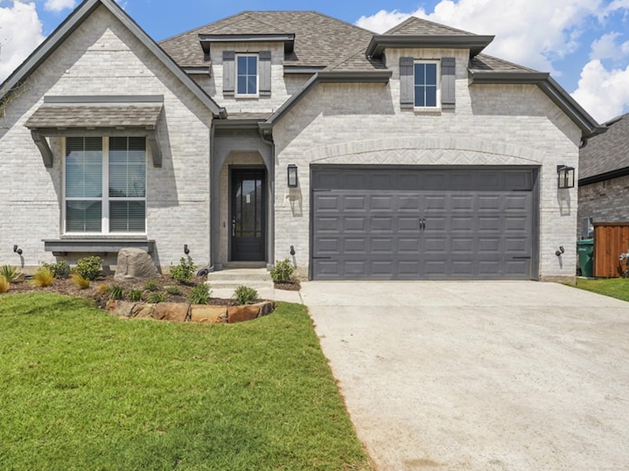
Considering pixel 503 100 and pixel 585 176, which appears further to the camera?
pixel 585 176

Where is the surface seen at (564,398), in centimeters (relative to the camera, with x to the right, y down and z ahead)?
(238, 158, 421)

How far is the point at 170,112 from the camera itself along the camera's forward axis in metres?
10.5

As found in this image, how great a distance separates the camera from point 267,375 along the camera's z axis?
4111 mm

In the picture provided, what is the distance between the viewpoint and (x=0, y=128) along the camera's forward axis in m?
9.69

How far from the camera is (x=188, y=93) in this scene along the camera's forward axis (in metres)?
10.6

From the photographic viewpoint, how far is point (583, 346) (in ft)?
19.5

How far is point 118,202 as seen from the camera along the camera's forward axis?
10.3m

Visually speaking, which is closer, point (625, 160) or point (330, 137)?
point (330, 137)

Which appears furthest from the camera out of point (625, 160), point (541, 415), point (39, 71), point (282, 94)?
point (625, 160)

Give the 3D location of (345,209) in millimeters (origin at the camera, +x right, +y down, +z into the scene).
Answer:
(782, -680, 11250)

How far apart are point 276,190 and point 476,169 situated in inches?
212

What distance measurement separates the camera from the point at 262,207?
42.3 feet

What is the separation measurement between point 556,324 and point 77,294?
838 cm

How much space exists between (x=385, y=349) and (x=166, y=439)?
128 inches

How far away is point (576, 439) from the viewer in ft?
11.4

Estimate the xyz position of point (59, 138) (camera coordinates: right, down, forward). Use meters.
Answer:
(-6.52, -2.49, 10.14)

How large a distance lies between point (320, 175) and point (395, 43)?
3.85 meters

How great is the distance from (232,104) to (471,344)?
1022 cm

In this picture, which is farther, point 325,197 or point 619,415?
point 325,197

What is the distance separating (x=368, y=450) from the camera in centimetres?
304

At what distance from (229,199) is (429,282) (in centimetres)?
623

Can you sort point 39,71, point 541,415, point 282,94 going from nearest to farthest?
point 541,415 → point 39,71 → point 282,94
